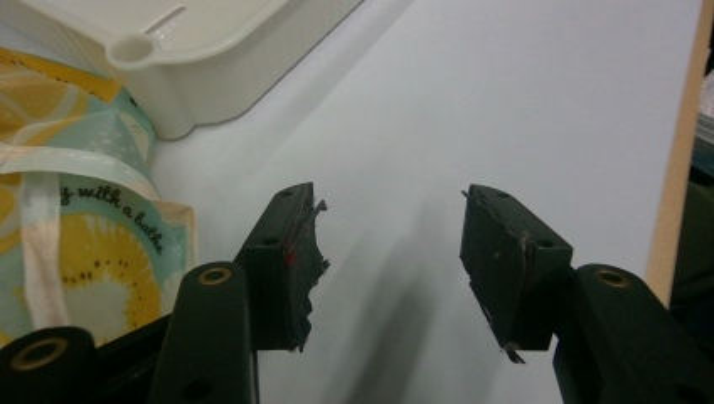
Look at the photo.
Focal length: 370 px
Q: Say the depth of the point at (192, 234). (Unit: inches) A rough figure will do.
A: Maybe 4 inches.
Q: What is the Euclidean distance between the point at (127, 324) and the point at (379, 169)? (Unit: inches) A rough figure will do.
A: It's about 4 inches.
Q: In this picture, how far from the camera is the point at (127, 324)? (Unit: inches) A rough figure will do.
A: Somewhere near 3 inches.
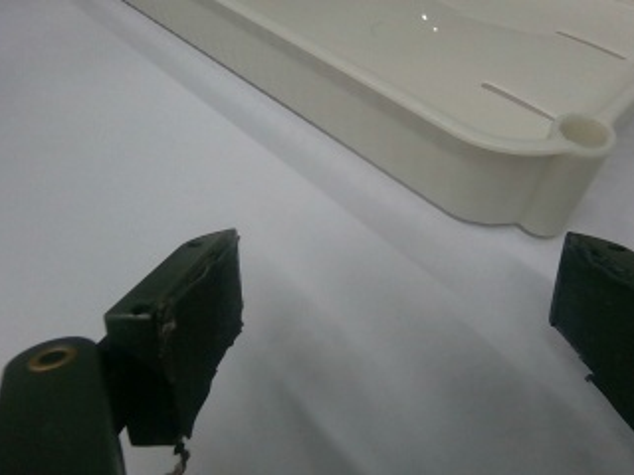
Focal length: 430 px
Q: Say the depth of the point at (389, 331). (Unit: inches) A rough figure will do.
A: Maybe 5 inches.
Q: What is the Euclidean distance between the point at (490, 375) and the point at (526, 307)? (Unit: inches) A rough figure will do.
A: It's about 1 inch.
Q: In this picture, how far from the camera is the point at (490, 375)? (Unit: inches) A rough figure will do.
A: Somewhere near 4 inches.
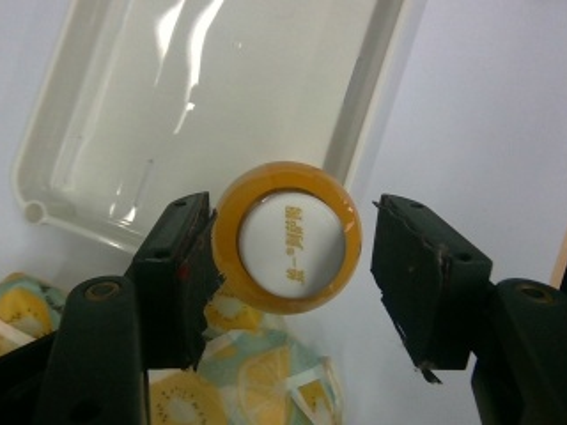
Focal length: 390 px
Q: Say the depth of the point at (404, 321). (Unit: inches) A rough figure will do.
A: Maybe 4 inches.
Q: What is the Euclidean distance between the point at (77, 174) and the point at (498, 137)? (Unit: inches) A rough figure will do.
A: It's about 12 inches.
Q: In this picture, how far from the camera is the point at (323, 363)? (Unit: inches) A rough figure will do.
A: Somewhere near 10 inches.
